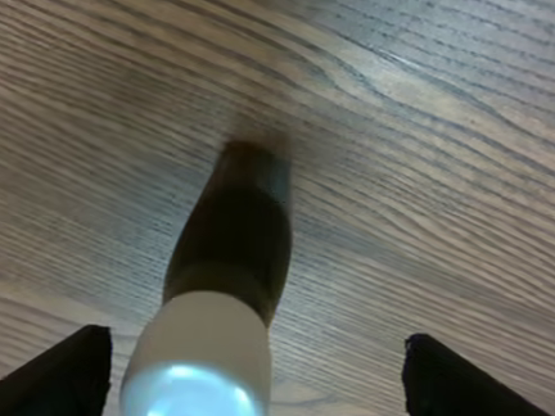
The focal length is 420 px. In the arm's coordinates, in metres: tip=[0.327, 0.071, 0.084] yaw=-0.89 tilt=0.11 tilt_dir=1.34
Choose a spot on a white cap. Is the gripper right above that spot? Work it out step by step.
White cap: at (198, 371)
Going straight down, the gripper lands at: (251, 349)
Error right in the image ≈ -0.008 m
Error up in the image ≈ 0.011 m (as if seen from straight overhead; perspective puts the point's pixel below the landing spot)
Image right, in the arm's axes = (cos(yaw), sin(yaw)) = (cos(-0.89), sin(-0.89)) = (0.629, -0.777)
Image up, in the arm's axes = (-sin(yaw), cos(yaw)) = (0.777, 0.629)
Move = error right · image right + error up · image up = -0.008 · (0.629, -0.777) + 0.011 · (0.777, 0.629) = (0.004, 0.013) m
Target = tip + move = (0.327, 0.071) + (0.004, 0.013) = (0.331, 0.084) m
Length of the move = √(0.004² + 0.013²) = 0.014 m
Lined up (within 0.02 m)? 0.014 < 0.02, so yes
